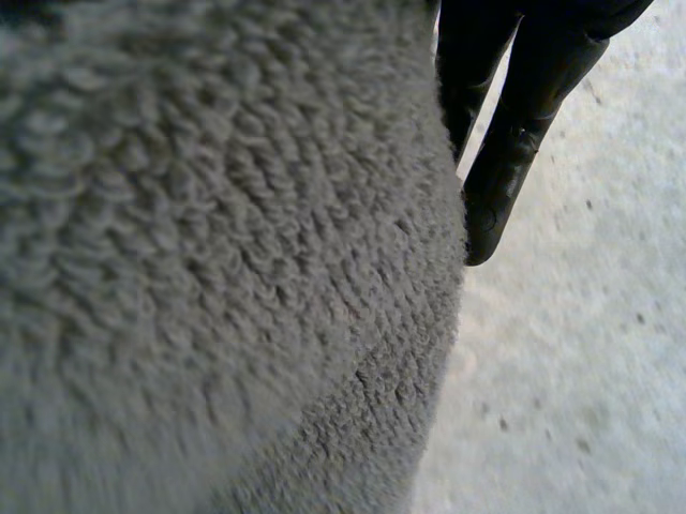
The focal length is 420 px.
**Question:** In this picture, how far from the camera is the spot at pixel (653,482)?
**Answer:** about 15.2 in

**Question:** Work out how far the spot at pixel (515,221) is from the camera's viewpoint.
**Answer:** about 19.0 in

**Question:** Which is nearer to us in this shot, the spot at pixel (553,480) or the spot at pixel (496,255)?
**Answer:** the spot at pixel (553,480)

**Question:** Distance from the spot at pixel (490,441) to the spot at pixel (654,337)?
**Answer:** about 7.8 in

